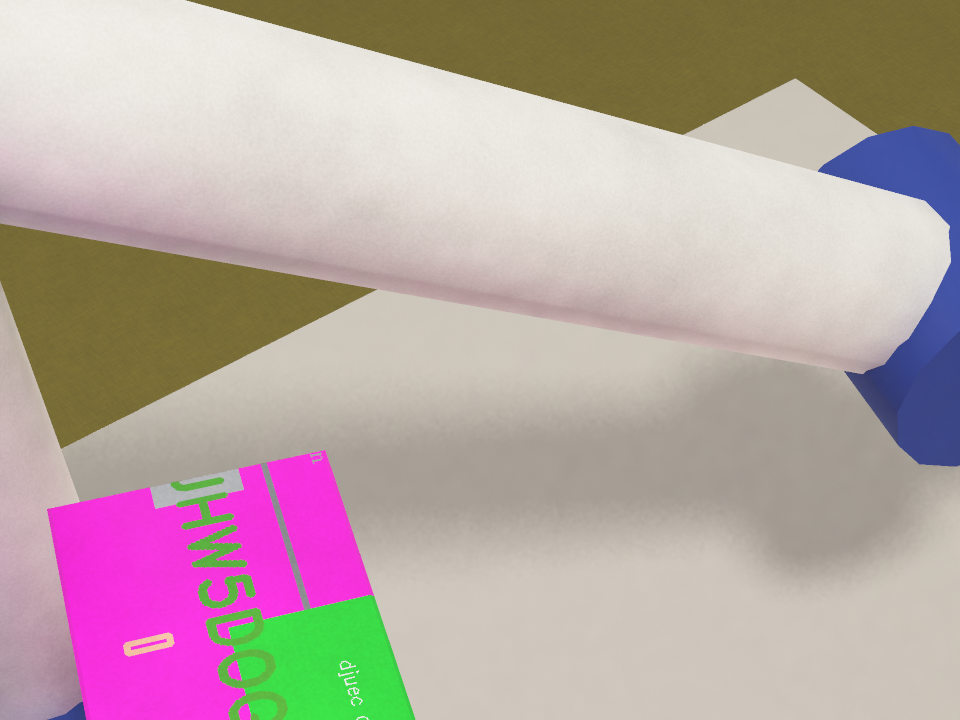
**Let me know whether pixel column 45, row 535 is farther from the camera than 0.8 m. Answer yes or no.**
No

**For this image, determine the depth of pixel column 424, row 409. Use m. Use a full sentence.**
The distance between the camera and pixel column 424, row 409 comes out to 0.801 m.

**Pixel column 718, row 241 and pixel column 45, row 708: distance, in m? Use a full sentence.**
Measured in 3D, the distance from pixel column 718, row 241 to pixel column 45, row 708 is 0.222 m.

**How far away does pixel column 542, row 106 sit from the point where this was shot, in m? Use a full sentence.**
From the look of it, pixel column 542, row 106 is 0.453 m from the camera.

**I'd like the distance from the camera to pixel column 45, row 708. Use m. Tell me briefly.**
The depth at pixel column 45, row 708 is 0.491 m.

